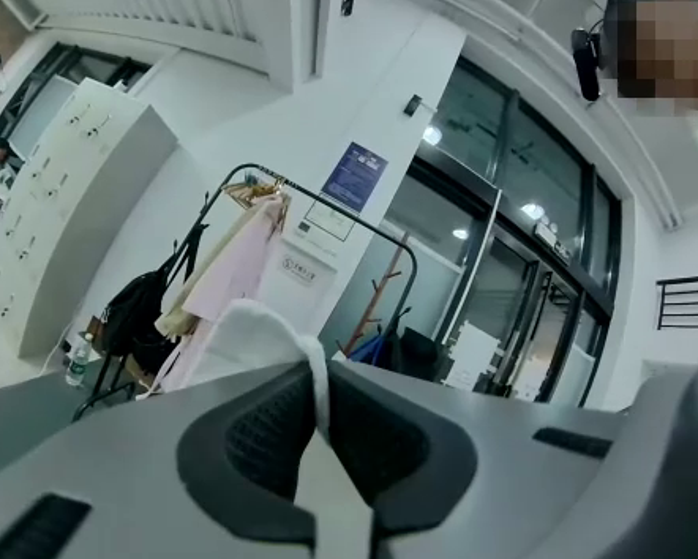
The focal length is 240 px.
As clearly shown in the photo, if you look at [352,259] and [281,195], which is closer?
[281,195]

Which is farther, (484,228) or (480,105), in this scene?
(480,105)

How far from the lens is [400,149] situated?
5.288 feet

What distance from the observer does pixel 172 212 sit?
1304 millimetres

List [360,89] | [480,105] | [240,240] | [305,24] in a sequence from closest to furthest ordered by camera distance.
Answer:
1. [240,240]
2. [305,24]
3. [360,89]
4. [480,105]

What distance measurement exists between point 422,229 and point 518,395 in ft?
6.336

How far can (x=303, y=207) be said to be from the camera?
1461 mm

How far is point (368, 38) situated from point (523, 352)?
134.14 inches

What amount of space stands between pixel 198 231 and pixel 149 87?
177.5 cm

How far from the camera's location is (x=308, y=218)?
146.6cm

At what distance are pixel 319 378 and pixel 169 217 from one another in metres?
1.741

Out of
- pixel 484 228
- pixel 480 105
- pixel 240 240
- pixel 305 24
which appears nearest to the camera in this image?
pixel 240 240

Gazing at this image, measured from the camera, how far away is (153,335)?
0.887m

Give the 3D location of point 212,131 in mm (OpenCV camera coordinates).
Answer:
(-986, -1068, 1361)

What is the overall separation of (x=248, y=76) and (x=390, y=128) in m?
1.252

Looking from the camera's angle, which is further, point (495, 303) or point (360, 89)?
point (495, 303)

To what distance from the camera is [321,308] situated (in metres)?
1.507

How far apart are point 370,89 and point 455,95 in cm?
153.3

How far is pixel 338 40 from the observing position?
1571 millimetres

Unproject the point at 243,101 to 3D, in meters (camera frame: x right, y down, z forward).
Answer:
(-0.780, -1.352, 1.406)

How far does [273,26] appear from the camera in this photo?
0.915 m

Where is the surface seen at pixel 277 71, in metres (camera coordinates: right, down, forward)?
(-0.493, -1.520, 1.307)

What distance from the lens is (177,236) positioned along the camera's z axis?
131.1 cm
